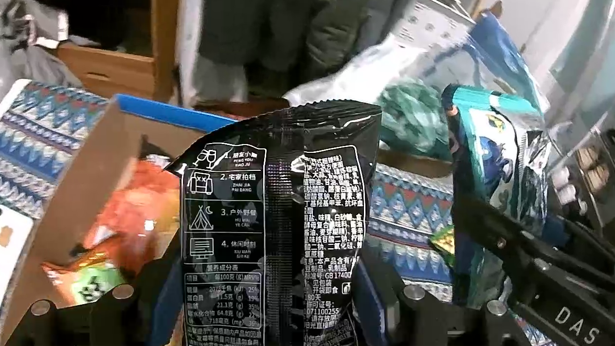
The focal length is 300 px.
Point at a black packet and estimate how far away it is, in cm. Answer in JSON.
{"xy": [275, 191], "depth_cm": 10.0}
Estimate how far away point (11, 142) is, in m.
0.33
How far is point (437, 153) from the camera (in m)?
0.55
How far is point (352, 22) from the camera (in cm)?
47.1
